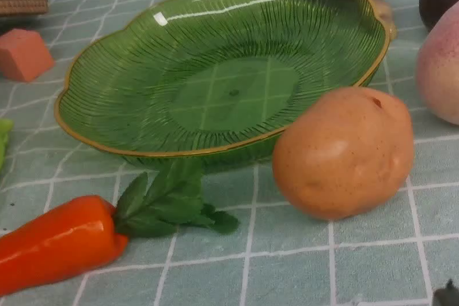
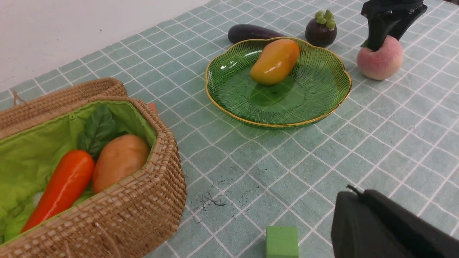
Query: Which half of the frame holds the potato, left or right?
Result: Left
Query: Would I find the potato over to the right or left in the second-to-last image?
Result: Right
